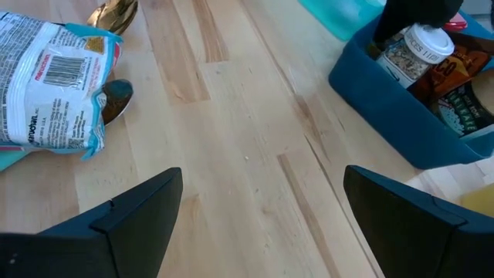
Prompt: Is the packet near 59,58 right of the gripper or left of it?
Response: left

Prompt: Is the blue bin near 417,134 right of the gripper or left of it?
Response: right

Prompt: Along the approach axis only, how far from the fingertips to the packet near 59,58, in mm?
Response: 104 millimetres

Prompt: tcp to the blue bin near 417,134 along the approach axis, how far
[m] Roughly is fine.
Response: 0.16 metres

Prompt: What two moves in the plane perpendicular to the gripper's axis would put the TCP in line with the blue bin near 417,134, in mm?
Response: right 178 millimetres, down 38 millimetres

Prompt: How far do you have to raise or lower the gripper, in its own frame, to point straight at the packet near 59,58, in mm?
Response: up 45 millimetres

